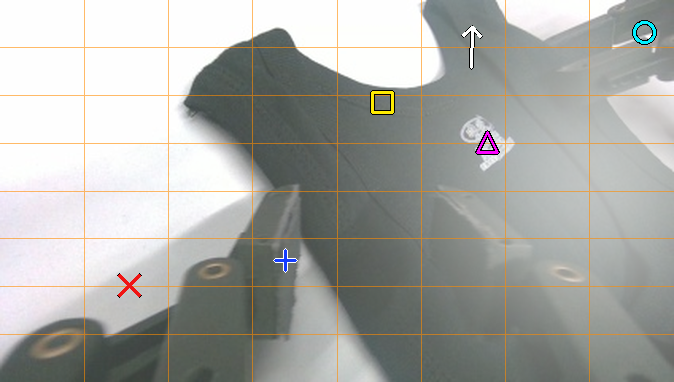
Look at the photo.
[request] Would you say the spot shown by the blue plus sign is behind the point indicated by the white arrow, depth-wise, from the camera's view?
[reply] Nope
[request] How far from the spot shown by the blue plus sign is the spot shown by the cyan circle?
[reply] 256 millimeters
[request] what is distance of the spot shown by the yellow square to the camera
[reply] 153 millimeters
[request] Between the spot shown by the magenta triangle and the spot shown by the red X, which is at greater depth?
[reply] The spot shown by the magenta triangle
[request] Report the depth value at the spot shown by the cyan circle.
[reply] 203 millimeters
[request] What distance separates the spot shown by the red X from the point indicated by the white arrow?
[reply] 216 millimeters
